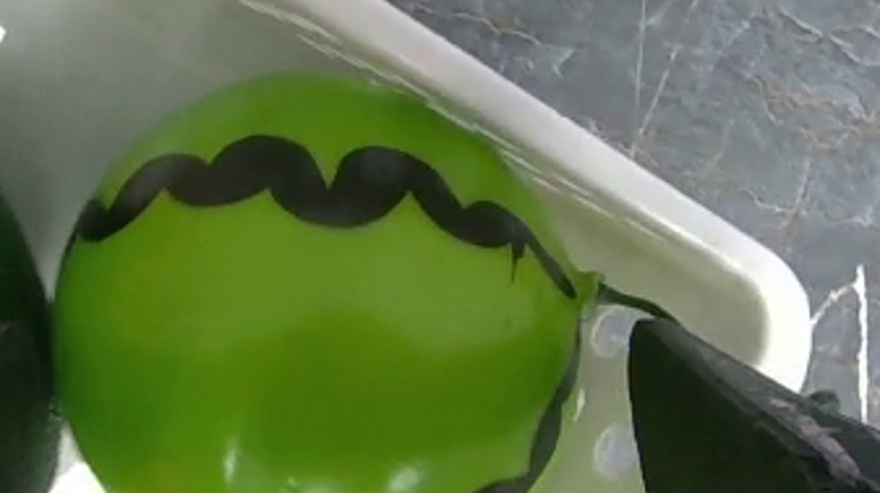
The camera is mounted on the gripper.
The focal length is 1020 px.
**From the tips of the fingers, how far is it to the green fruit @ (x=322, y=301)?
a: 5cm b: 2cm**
b

